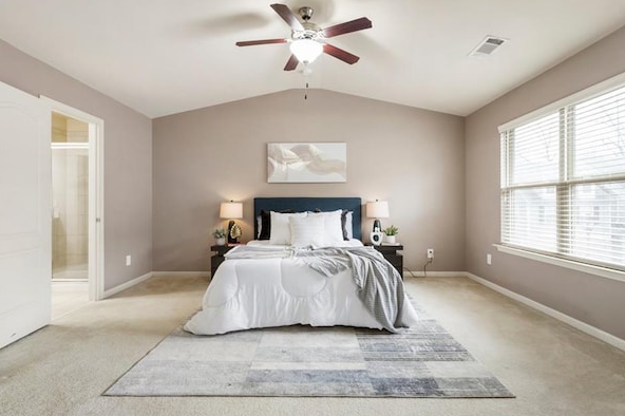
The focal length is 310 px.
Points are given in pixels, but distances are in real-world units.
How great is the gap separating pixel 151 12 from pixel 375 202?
3.51 metres

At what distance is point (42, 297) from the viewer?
2840mm

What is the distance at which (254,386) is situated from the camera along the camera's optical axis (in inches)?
73.8

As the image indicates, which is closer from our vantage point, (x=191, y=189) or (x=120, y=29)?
(x=120, y=29)

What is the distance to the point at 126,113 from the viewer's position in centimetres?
429

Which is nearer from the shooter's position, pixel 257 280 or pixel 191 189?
pixel 257 280

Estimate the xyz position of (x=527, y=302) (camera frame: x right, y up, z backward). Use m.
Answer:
(2.39, -1.05, -3.50)

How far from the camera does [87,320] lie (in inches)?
118

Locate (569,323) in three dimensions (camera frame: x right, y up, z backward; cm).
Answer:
(237, -107, -290)

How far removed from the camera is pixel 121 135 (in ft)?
13.8

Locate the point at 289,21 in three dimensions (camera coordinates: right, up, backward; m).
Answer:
(-0.17, 1.40, -2.37)

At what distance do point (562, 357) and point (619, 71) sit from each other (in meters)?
2.26

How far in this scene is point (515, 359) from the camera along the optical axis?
2.24 metres

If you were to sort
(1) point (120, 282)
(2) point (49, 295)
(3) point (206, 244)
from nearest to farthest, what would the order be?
1. (2) point (49, 295)
2. (1) point (120, 282)
3. (3) point (206, 244)

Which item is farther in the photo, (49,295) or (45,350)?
(49,295)

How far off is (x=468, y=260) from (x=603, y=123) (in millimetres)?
2661

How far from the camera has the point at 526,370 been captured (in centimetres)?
209

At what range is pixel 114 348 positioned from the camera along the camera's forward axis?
7.85 ft

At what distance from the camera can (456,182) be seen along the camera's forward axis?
496 centimetres

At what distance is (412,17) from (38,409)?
3760 mm

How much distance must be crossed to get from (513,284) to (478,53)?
104 inches

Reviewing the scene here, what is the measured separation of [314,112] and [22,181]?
3641 mm

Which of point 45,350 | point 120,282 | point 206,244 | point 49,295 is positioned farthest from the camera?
point 206,244
